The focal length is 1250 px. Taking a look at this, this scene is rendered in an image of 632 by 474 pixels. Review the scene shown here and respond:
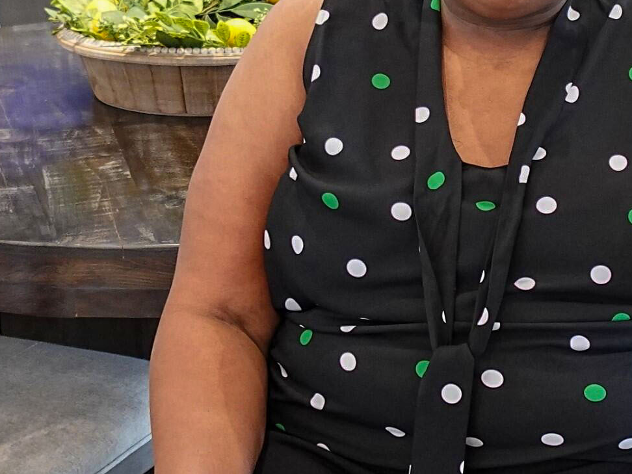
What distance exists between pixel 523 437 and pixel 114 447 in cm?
67

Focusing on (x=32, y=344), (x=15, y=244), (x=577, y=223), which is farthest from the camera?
(x=32, y=344)

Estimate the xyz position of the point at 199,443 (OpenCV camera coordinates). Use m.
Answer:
(-0.11, 0.19, 1.23)

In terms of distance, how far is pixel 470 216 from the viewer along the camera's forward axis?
1203 millimetres

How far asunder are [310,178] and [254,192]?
8 centimetres

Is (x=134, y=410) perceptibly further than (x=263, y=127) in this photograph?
Yes

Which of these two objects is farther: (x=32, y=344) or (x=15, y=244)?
(x=32, y=344)

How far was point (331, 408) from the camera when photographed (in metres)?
1.27

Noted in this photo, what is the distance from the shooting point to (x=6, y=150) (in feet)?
6.08

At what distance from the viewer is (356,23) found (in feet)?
4.34

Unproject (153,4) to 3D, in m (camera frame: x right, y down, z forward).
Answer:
(-0.25, -0.36, 1.94)

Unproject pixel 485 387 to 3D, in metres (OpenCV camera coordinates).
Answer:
(0.16, 0.14, 1.18)

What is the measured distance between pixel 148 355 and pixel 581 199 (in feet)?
3.68

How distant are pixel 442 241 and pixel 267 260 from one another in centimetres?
20

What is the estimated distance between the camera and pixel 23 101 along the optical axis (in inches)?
83.7

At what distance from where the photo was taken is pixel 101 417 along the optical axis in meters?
1.70

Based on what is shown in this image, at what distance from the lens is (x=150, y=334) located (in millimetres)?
2069

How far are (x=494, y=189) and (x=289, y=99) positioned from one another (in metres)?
0.25

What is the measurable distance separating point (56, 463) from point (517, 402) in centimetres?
68

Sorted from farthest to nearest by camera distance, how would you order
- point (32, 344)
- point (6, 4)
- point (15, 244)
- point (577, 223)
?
point (6, 4), point (32, 344), point (15, 244), point (577, 223)

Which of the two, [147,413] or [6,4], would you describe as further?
[6,4]

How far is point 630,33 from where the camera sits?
125 cm

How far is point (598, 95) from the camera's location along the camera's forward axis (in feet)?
4.00
